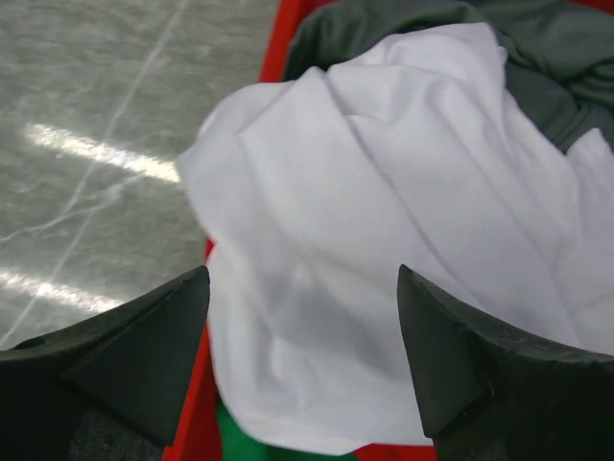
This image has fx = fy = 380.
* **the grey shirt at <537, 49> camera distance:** 225 millimeters
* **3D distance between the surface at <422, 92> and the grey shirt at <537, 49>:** 119 millimeters
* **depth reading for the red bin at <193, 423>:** 256 millimeters
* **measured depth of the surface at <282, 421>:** 200 millimeters
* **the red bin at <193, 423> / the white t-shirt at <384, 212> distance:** 202 millimeters
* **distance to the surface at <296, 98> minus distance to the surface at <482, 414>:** 113 millimeters
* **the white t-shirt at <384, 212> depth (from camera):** 165 millimeters
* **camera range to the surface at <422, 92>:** 162 millimeters
